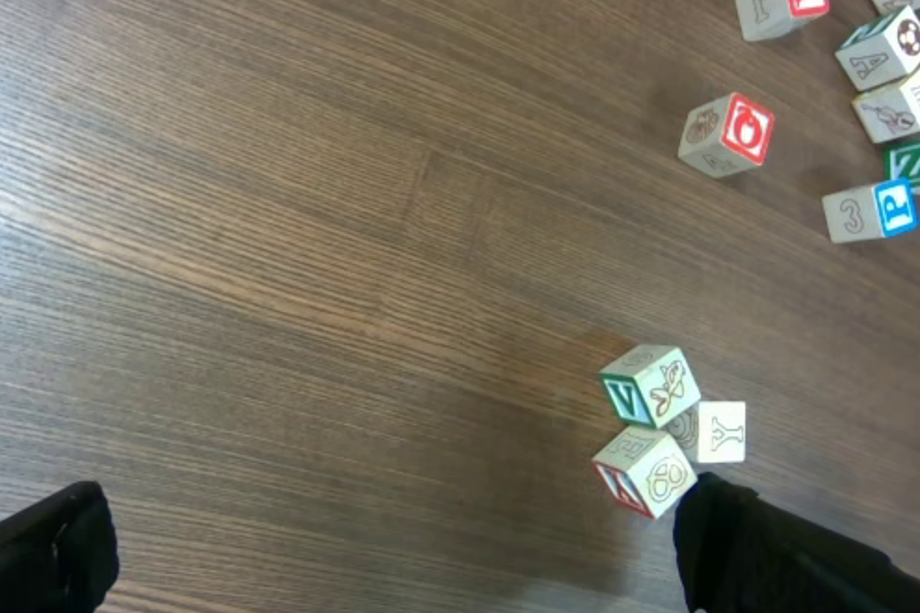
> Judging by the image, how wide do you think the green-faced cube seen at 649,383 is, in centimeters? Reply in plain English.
For the green-faced cube seen at 649,383, the width is 4.0 cm.
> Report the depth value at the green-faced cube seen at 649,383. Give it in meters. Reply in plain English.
The camera is separated from the green-faced cube seen at 649,383 by 0.283 m.
